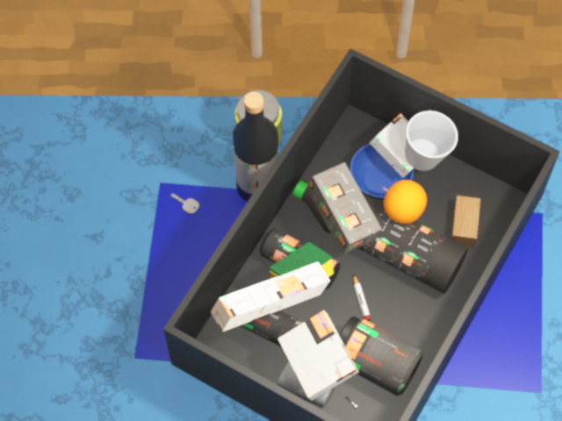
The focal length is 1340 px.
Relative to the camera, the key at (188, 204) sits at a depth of two hundred thirty-seven centimetres.
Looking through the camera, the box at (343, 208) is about two hundred twenty centimetres away.
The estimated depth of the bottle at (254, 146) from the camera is two hundred nineteen centimetres.
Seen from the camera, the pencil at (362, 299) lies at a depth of two hundred twenty-eight centimetres.
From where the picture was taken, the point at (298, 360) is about two hundred fourteen centimetres away.
